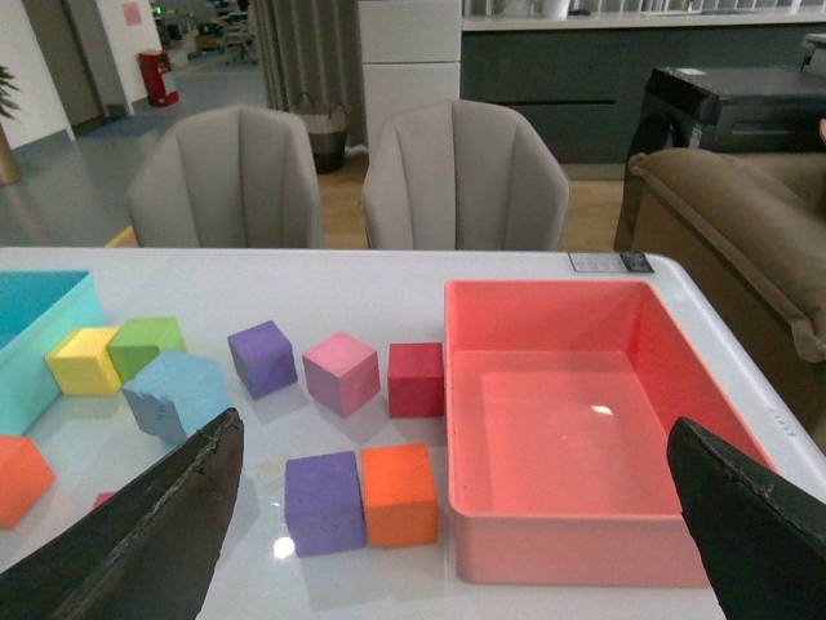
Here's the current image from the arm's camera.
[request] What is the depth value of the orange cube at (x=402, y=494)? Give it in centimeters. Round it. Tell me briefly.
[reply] From the lens, the orange cube at (x=402, y=494) is about 42 centimetres away.
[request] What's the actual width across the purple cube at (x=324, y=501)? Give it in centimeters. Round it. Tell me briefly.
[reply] The purple cube at (x=324, y=501) measures 6 centimetres across.
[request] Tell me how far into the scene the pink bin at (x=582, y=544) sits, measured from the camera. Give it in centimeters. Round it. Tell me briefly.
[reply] In this image, the depth of the pink bin at (x=582, y=544) is roughly 37 centimetres.
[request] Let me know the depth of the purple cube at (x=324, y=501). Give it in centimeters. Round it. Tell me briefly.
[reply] The distance between the lens and the purple cube at (x=324, y=501) is 41 centimetres.
